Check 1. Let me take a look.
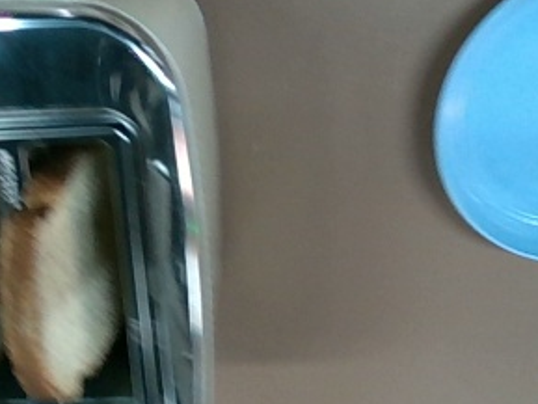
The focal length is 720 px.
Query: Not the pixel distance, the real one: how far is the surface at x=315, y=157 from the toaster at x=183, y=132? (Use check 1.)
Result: around 8.1 inches
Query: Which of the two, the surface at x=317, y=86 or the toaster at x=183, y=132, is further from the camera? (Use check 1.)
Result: the surface at x=317, y=86
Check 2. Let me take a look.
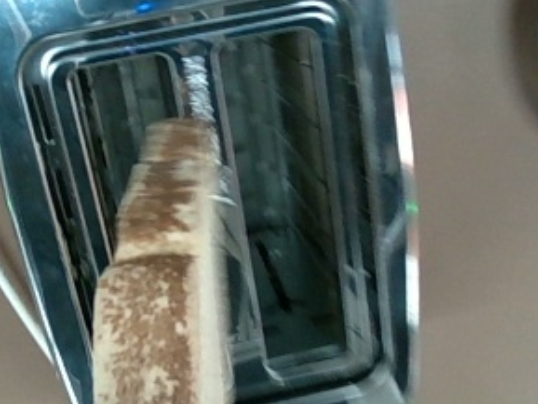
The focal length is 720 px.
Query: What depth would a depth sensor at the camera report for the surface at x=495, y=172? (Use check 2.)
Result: around 19.3 inches
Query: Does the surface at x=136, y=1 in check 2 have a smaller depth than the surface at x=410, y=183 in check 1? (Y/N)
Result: Y
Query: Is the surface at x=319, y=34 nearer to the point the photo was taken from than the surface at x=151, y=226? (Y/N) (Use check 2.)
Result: N
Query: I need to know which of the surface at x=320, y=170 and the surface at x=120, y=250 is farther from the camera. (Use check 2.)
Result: the surface at x=320, y=170
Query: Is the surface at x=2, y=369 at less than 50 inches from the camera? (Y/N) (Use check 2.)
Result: Y
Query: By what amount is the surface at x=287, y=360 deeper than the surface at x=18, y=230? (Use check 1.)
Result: around 11.0 inches
